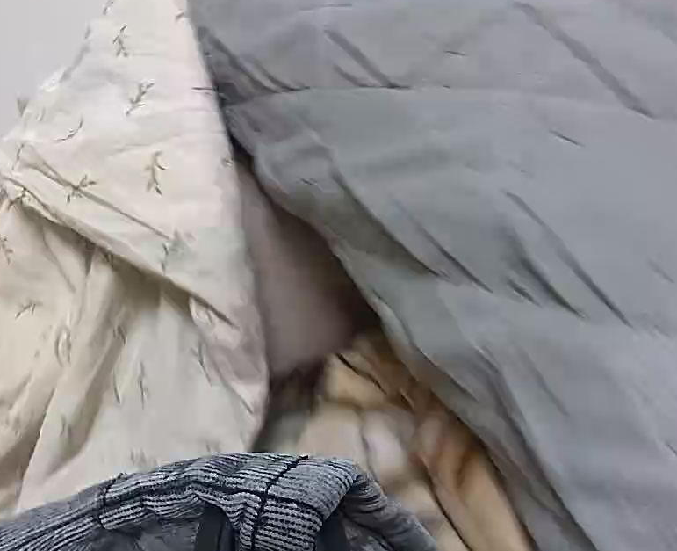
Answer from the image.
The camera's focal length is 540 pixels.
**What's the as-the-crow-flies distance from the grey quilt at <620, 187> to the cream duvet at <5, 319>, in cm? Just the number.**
38.3

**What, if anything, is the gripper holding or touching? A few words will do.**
No gripper is clearly visible

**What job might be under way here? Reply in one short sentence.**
It looks like bedding or other fabrics are being handled, perhaps to tidy or fold them, though the exact task isn't clear.

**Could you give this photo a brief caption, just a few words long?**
Rumpled fabrics seen up close

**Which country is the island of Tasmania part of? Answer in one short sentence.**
Tasmania is part of Australia.

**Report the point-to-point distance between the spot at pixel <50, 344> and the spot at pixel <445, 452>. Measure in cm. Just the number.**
25.3

